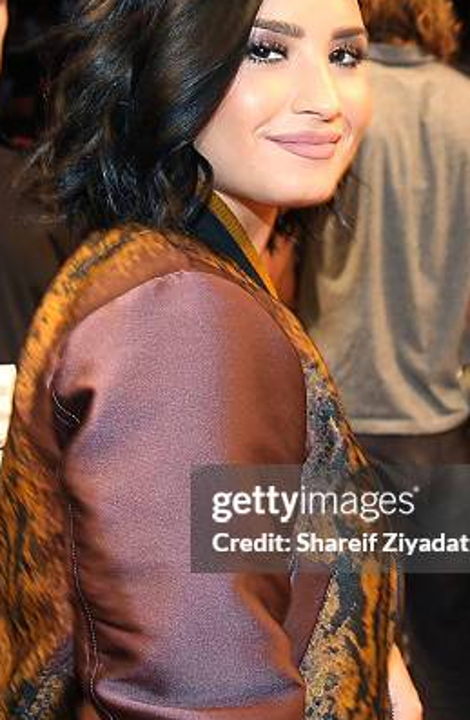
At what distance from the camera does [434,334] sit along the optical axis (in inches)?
85.9

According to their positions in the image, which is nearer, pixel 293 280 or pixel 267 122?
pixel 267 122

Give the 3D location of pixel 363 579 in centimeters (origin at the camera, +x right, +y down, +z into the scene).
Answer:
(9, 15, 97)

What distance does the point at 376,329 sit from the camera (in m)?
2.17

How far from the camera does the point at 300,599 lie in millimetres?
931

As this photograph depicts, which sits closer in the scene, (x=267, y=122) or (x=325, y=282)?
(x=267, y=122)

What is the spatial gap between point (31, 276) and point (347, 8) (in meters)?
0.93

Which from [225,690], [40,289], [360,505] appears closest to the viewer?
[225,690]

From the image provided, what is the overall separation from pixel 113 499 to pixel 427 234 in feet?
4.60

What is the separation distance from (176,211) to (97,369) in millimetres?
173

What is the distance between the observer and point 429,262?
2165 mm

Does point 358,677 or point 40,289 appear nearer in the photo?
point 358,677

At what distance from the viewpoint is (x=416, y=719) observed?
118 centimetres

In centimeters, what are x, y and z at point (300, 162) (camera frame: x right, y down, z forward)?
(5, -14, 103)

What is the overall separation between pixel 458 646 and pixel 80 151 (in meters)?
1.36

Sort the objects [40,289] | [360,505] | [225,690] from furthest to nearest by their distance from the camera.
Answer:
[40,289] > [360,505] > [225,690]

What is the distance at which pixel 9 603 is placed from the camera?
3.43 ft

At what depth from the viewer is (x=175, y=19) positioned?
37.9 inches

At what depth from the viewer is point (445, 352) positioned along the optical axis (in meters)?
2.19

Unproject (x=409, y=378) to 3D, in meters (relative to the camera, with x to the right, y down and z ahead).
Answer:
(0.26, 0.03, 2.18)

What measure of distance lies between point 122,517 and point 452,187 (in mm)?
1424

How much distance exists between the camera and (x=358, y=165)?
6.98ft

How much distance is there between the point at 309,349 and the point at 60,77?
281 millimetres
